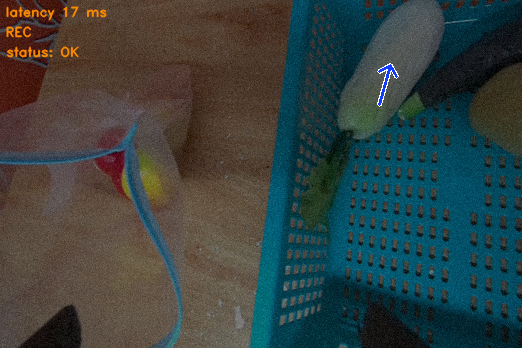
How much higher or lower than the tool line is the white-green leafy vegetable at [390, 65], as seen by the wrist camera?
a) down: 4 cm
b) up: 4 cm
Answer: b)
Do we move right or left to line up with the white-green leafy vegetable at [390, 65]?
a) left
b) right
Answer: b)
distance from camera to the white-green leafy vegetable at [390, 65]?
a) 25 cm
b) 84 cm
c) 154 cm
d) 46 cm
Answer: a)
